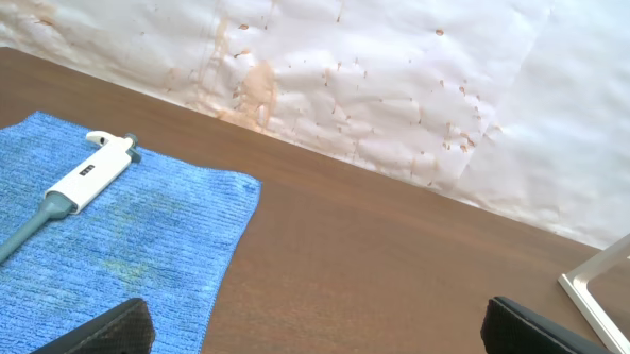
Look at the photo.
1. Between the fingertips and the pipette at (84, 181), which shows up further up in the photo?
In the photo, the pipette at (84, 181) appears further up.
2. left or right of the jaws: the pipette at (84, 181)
Left.
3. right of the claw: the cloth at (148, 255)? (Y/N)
N
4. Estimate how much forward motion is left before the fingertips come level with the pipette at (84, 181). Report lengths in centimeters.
21.9 cm forward.
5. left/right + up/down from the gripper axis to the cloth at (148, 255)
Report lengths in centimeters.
Move 15.5 cm left and 11.3 cm down.
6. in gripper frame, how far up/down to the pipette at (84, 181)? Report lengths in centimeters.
The gripper should go 6.5 cm down.
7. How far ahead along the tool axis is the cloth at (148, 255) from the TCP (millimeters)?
169 mm ahead.
